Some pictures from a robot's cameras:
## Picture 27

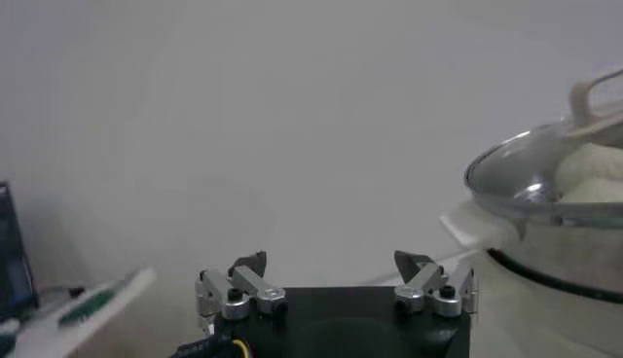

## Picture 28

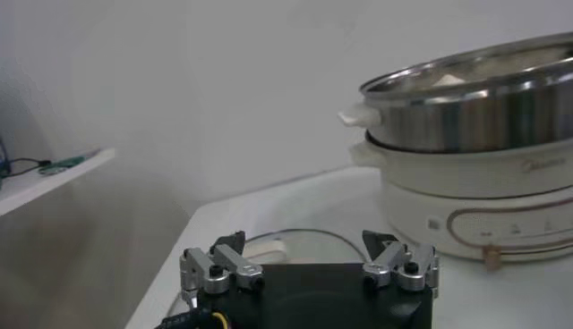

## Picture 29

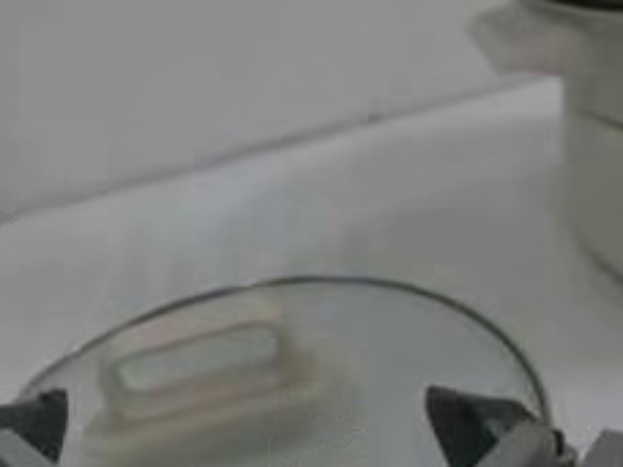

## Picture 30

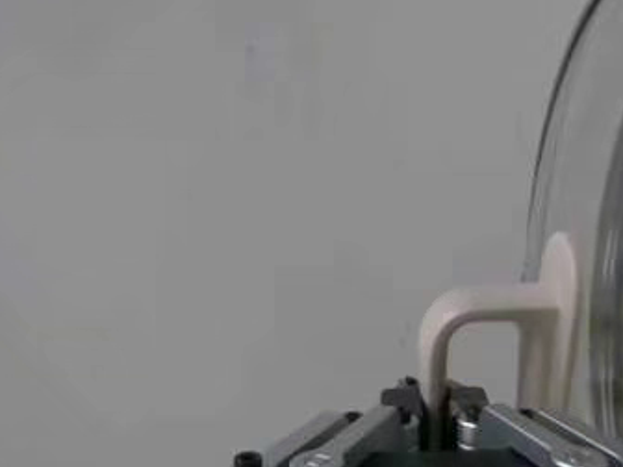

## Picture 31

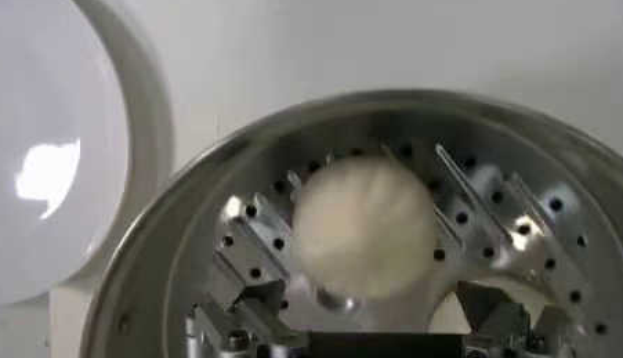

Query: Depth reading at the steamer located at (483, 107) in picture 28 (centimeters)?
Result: 27.9
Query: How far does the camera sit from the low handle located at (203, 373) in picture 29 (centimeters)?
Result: 39.1
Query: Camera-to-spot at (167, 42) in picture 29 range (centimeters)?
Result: 72.9
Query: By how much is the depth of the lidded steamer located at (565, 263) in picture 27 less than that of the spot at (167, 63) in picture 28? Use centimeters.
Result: 45.4
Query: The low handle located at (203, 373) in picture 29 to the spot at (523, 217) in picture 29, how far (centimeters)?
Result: 24.7
